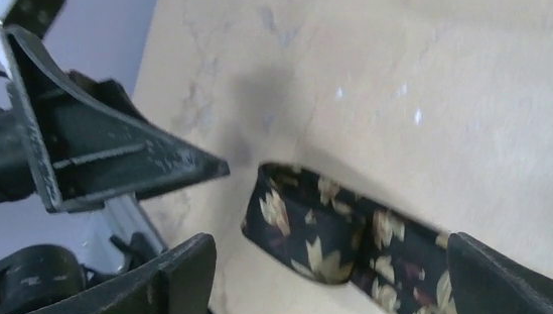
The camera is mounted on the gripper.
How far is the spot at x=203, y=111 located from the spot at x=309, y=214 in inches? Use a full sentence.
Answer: As the crow flies, the spot at x=203, y=111 to the spot at x=309, y=214 is 10.1 in.
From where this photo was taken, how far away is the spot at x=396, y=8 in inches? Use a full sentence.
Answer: The z-distance from the camera to the spot at x=396, y=8 is 10.8 in.
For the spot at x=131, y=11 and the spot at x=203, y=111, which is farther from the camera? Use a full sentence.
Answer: Of the pair the spot at x=131, y=11 and the spot at x=203, y=111, the one farther out is the spot at x=131, y=11.
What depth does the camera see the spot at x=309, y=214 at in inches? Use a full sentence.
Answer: From where the picture was taken, the spot at x=309, y=214 is about 9.3 in away.
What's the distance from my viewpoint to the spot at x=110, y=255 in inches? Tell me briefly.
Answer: The depth of the spot at x=110, y=255 is 24.6 in.
